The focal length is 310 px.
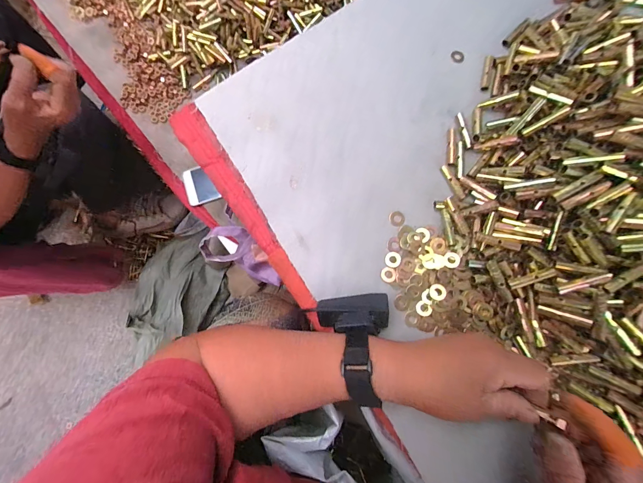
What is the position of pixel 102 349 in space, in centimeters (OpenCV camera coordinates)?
(-65.1, 32.1, 92.2)

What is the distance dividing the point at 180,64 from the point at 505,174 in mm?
594

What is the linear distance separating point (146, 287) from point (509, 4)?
0.96 metres

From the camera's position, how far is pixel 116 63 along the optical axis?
0.61 metres

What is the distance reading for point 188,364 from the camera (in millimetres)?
271

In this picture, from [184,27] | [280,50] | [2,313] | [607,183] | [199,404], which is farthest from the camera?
[2,313]

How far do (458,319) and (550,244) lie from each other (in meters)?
0.12

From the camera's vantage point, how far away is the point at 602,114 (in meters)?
0.30

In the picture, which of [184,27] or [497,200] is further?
[184,27]

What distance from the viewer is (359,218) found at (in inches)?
13.61

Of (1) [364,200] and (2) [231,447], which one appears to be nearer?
(2) [231,447]

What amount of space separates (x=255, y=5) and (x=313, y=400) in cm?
66.9

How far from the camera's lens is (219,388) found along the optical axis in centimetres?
28.0

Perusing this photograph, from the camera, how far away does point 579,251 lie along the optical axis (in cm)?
30.0

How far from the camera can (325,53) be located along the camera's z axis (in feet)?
1.21

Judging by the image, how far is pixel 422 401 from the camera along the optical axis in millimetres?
248

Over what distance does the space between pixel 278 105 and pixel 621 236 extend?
1.203 ft

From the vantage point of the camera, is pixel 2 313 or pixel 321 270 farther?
pixel 2 313

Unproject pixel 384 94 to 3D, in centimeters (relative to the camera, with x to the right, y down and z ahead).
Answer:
(7.5, -17.4, 36.7)

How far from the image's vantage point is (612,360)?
31.0cm

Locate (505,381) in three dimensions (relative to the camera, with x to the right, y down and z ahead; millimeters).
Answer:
(145, 110, 244)

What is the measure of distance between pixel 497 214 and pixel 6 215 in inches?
28.76

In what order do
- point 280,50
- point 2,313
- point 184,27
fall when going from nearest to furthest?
point 280,50 < point 184,27 < point 2,313
